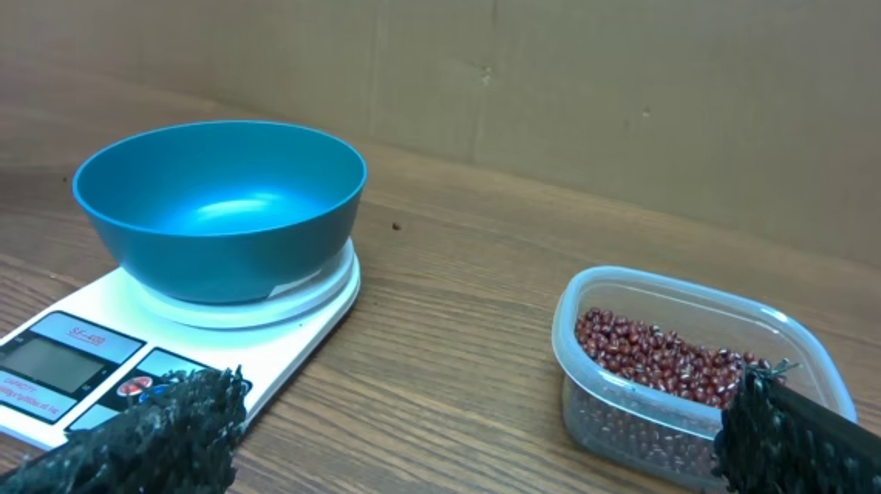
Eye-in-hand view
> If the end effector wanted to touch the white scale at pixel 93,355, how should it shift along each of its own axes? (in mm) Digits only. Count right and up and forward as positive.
[-224, -117, 147]
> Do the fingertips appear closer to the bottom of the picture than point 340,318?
yes
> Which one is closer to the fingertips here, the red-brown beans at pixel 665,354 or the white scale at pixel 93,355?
red-brown beans
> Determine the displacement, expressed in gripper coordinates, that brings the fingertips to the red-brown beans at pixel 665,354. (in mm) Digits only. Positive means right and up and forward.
[109, -140, 179]
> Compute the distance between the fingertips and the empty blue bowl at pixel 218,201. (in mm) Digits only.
362
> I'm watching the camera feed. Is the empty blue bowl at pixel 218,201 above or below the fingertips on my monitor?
above
